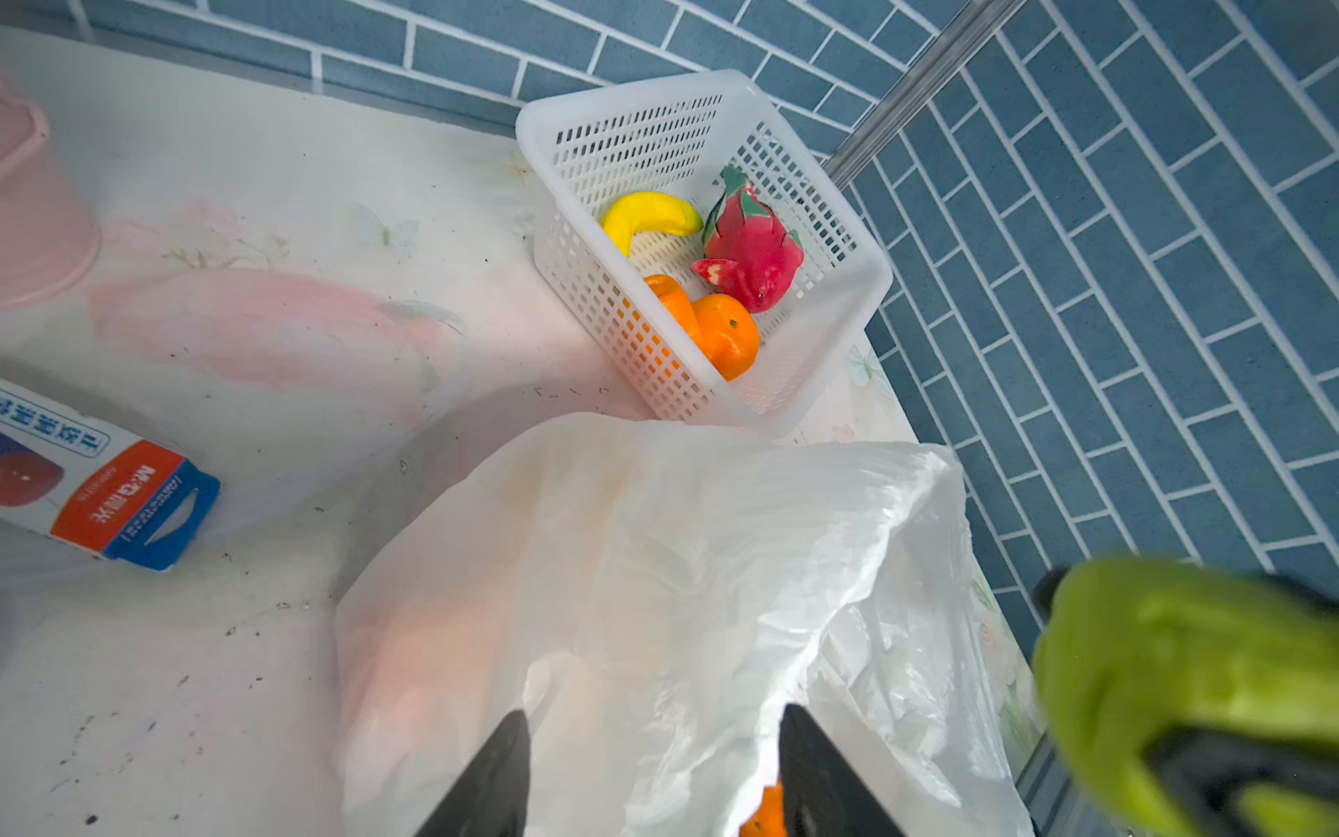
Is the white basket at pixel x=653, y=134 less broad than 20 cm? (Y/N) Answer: N
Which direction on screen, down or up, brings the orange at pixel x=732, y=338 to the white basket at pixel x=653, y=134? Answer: Up
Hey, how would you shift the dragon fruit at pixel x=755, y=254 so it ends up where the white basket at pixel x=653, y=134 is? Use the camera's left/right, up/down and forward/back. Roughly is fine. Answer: 9 cm left, then 10 cm up, then 1 cm back
